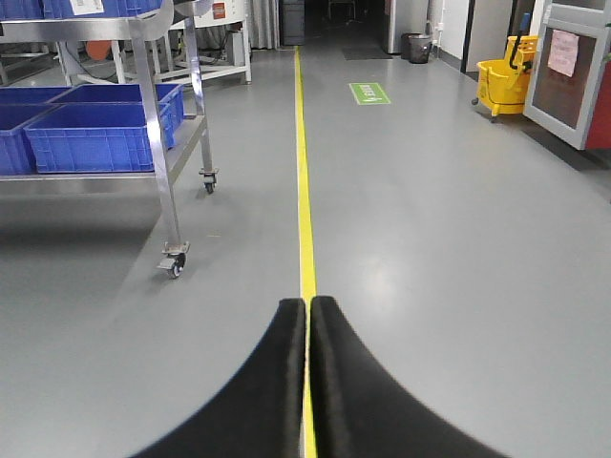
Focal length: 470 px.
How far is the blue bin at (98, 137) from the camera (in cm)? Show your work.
Real size ≈ 40.2 cm
Opposite edges: (30, 139), (147, 137)
Apparent size = √((147 − 30)² + (139 − 137)²) = 117 px
Depth = focal length × real size / apparent size = 470 × 40.2 / 117 = 161.5 cm
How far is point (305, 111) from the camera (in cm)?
367.0
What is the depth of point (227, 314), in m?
1.559
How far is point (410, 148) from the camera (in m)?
2.924
